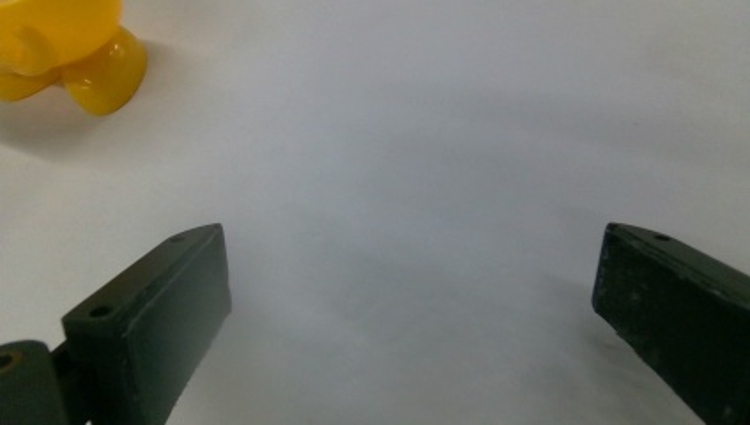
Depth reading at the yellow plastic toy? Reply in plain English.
The yellow plastic toy sits about 15.7 centimetres away.

